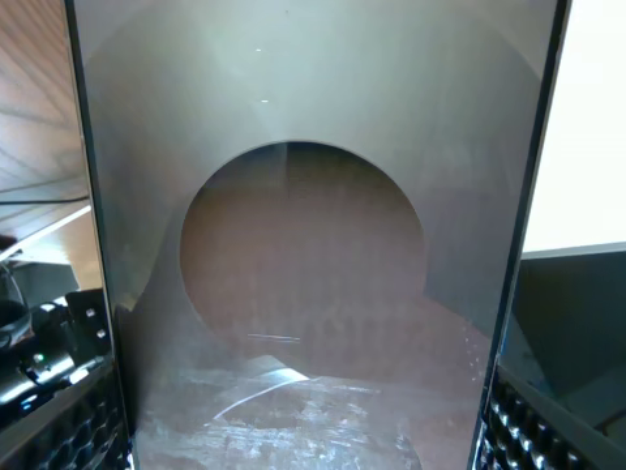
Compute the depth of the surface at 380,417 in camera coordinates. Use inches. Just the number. 3.4
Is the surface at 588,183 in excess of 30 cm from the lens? yes
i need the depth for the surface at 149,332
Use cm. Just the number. 8.4
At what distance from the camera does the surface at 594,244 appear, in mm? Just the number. 597
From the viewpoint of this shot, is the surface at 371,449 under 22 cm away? yes
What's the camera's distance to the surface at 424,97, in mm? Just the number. 68
